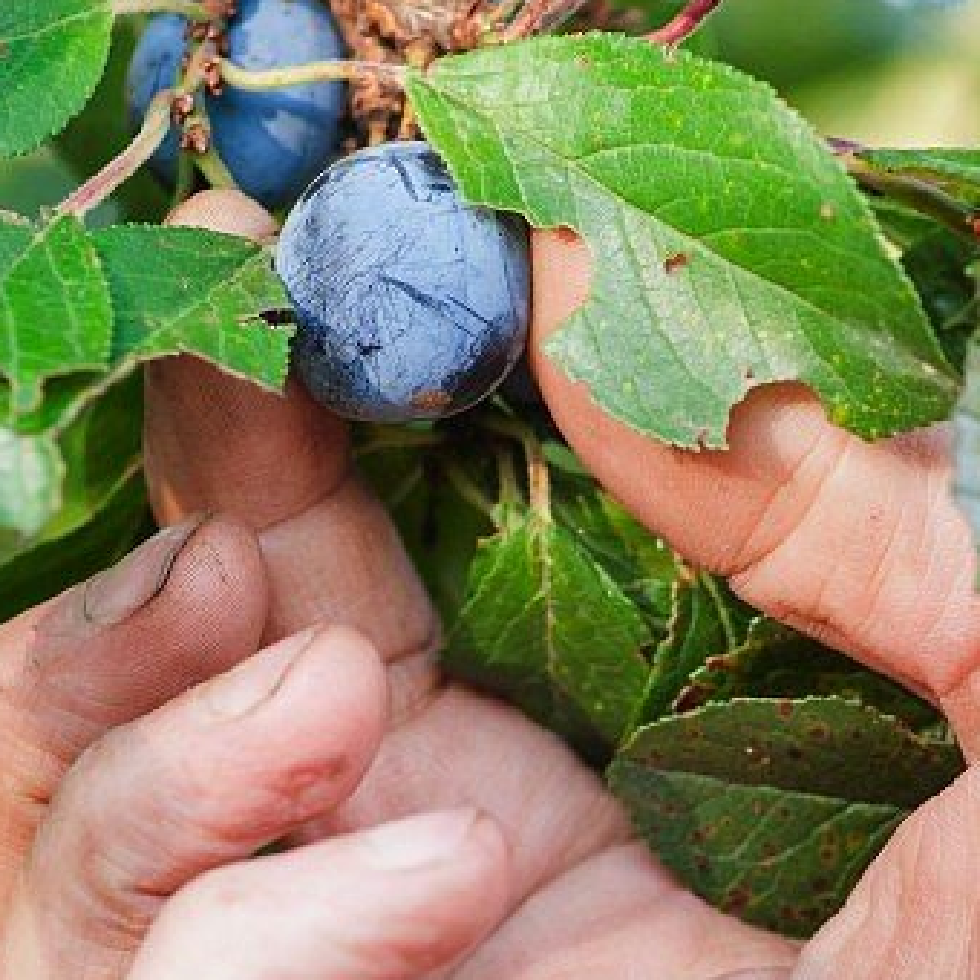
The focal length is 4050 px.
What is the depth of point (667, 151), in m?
0.362
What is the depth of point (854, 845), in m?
0.427
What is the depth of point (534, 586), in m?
0.409
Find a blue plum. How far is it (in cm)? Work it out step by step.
Location: (402, 286)
Opposite edges: (370, 151), (430, 413)
Size in pixels = √((430 − 370)² + (413 − 151)²) = 269 px
Physical size ≈ 2.5 cm
Depth = focal length × physical size ÷ size in pixels = 4050 × 2.5 ÷ 269 = 37.6 cm
